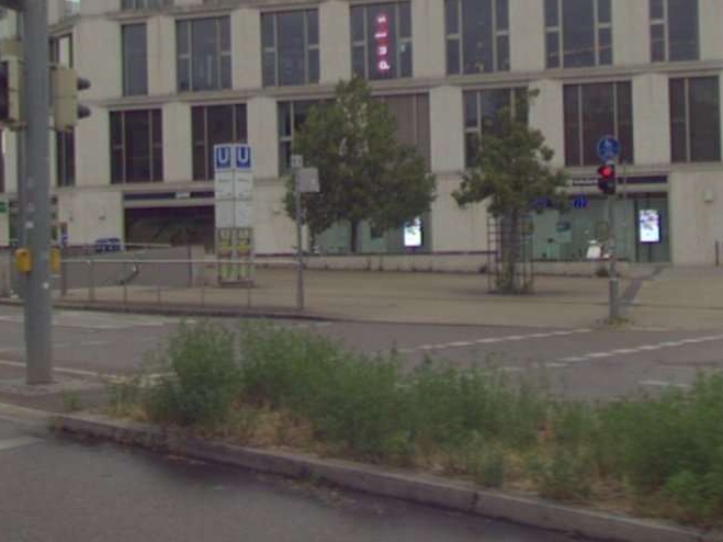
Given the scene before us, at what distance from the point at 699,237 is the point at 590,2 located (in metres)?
10.3

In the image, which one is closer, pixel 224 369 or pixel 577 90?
pixel 224 369

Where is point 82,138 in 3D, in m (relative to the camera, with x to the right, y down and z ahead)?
(-13.17, -6.06, 50.91)

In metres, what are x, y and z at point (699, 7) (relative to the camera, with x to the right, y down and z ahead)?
(13.43, -10.23, 43.50)

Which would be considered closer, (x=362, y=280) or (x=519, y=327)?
(x=519, y=327)

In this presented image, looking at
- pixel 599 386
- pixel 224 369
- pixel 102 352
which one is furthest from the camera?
pixel 102 352

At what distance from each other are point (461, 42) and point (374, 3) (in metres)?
4.16

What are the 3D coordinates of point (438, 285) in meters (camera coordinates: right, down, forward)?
(2.07, 0.39, 30.12)

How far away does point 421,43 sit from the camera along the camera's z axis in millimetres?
46489

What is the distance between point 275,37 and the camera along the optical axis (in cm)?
4863

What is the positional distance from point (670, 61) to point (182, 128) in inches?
846

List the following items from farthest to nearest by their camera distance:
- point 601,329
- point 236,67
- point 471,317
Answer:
point 236,67
point 471,317
point 601,329

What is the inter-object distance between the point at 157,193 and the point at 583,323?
33539mm

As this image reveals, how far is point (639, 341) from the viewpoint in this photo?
52.4 ft

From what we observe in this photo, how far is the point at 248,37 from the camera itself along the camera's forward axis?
4854 cm

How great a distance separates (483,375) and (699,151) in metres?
35.2

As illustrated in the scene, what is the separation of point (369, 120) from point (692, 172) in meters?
13.9

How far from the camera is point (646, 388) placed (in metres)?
10.5

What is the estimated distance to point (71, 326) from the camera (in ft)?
62.0

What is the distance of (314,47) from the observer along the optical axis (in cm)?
4817

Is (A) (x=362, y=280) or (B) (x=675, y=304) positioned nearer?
(B) (x=675, y=304)

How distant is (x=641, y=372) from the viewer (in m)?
12.0

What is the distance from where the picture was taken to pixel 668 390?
1046 cm
